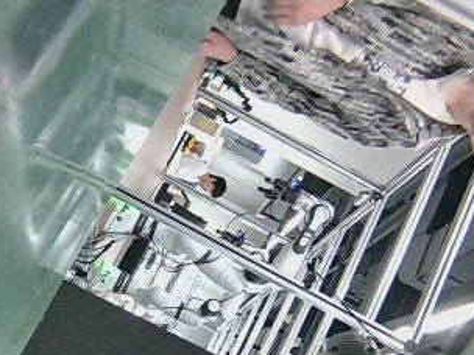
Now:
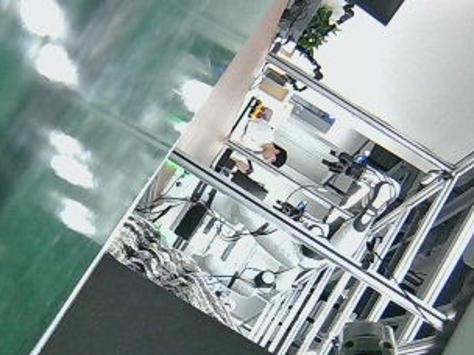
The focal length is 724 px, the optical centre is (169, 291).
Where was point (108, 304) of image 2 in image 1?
[71, 325]
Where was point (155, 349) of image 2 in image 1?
out of view
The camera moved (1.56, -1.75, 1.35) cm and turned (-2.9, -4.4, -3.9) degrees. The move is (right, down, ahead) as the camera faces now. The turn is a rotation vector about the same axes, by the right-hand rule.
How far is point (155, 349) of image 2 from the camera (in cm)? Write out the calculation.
Same point in image 1: out of view, so can't triangulate
Estimated depth: about 63.0 cm
